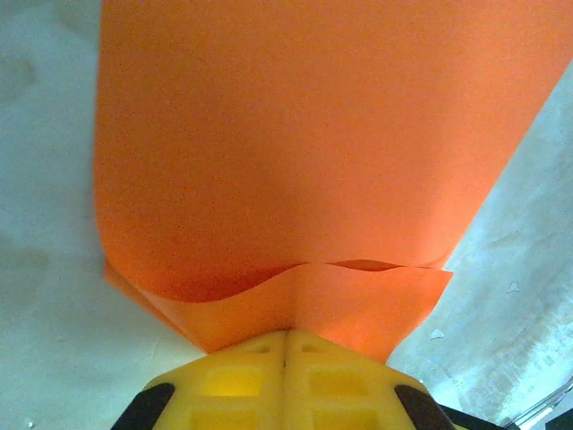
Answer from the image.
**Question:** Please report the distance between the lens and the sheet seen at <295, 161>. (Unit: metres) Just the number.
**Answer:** 0.07

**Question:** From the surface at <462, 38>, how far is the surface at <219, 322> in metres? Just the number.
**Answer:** 0.08

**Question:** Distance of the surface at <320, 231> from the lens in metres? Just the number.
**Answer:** 0.08

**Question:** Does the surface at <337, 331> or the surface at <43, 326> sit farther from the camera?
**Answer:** surface at <337, 331>

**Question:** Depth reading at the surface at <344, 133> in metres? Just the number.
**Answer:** 0.07

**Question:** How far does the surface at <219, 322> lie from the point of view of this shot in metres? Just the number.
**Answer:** 0.08

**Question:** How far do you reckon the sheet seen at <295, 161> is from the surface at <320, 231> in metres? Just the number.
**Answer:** 0.02

